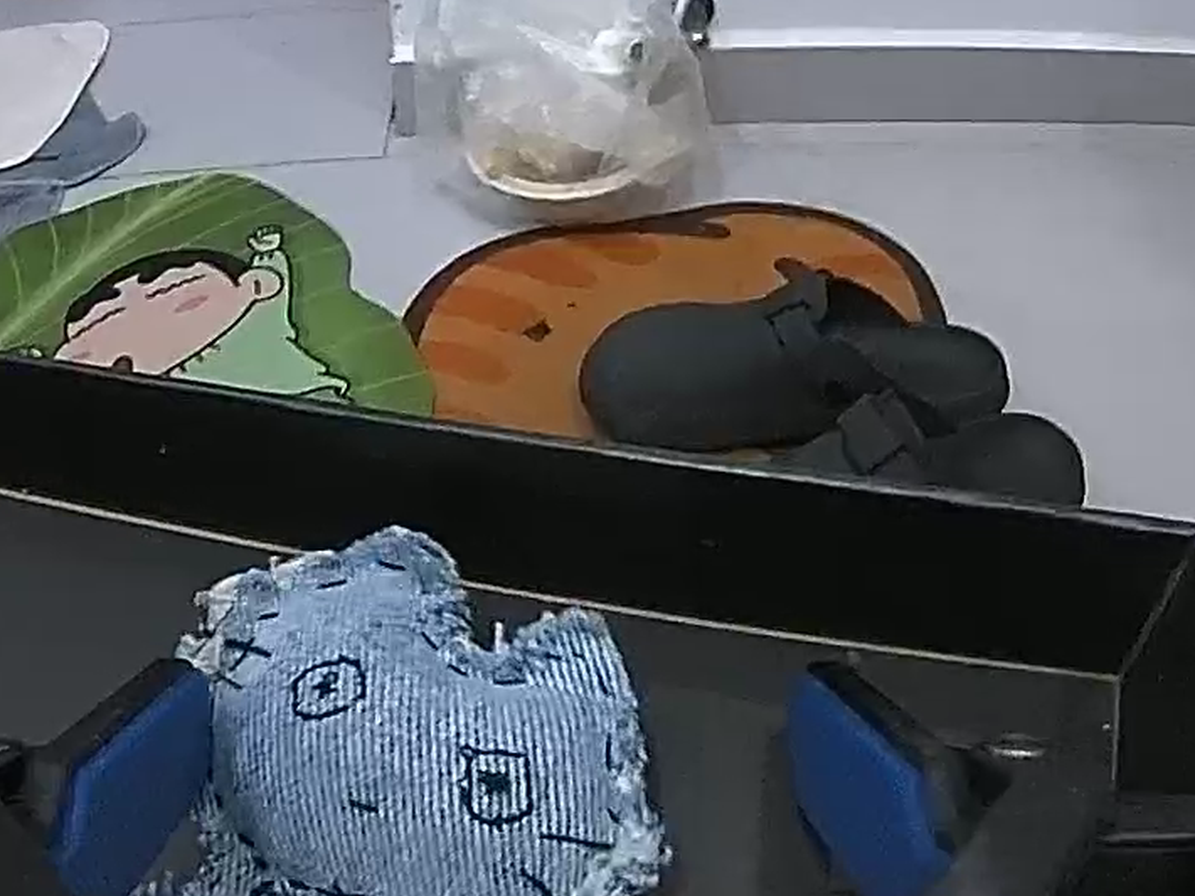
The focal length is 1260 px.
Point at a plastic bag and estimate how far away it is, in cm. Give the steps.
Pixel: (569, 88)
Edge pixels: (427, 19), (709, 122)
Span in pixels = √((709 − 427)² + (122 − 19)²) = 300 px
Physical span ≈ 24.1 cm
Distance from the camera = focal length × physical span ÷ span in pixels = 1260 × 24.1 ÷ 300 = 101.2 cm
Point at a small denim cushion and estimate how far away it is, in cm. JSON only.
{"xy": [421, 810], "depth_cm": 13.0}
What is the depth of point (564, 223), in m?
1.013
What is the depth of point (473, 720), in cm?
13.3
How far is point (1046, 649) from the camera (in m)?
0.148
